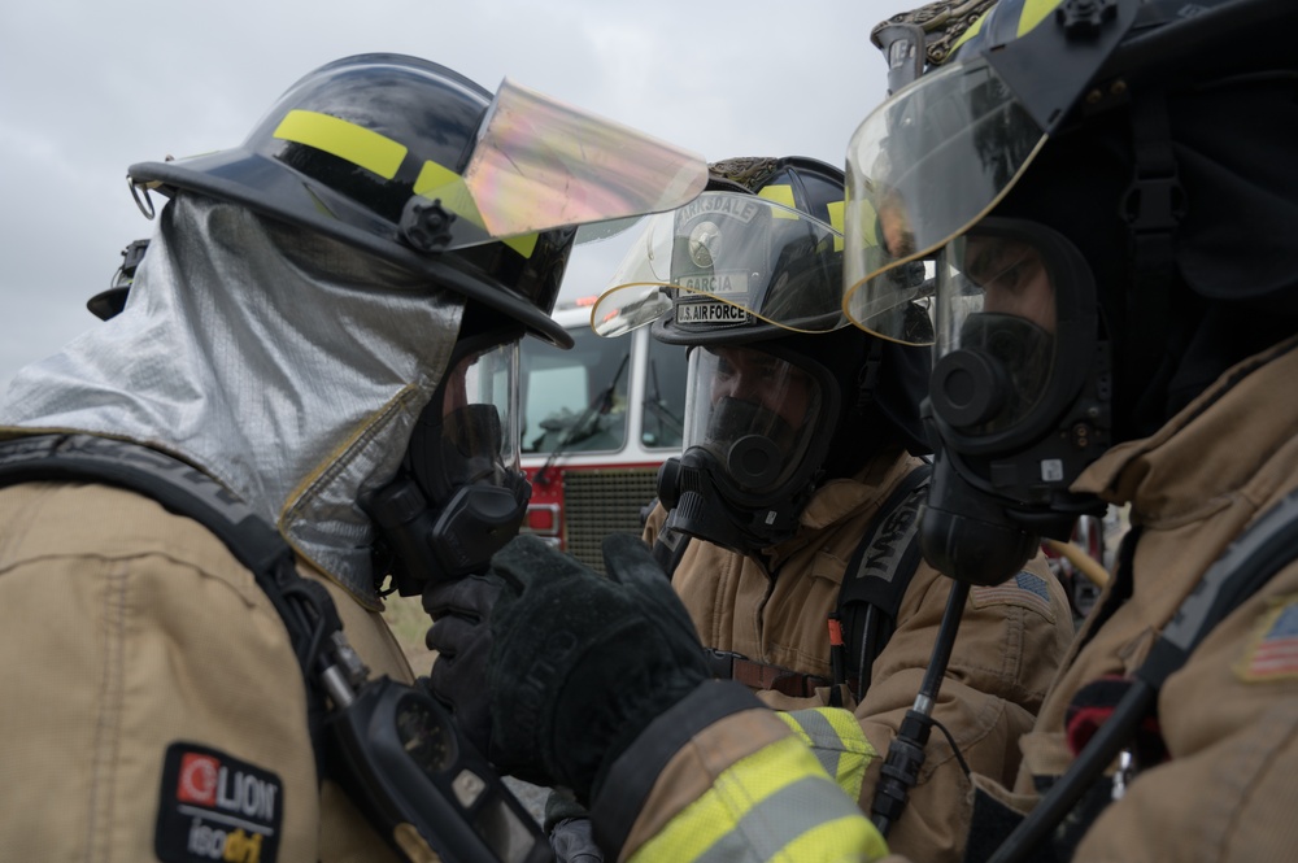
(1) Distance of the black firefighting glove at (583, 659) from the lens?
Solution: 79.6 cm.
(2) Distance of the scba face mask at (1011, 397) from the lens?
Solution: 90.7 cm.
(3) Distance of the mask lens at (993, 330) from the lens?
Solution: 92.8 cm.
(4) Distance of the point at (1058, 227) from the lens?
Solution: 90.2 cm.
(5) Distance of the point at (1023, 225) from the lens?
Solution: 90.0 cm.
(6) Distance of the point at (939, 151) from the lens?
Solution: 90.9 cm.
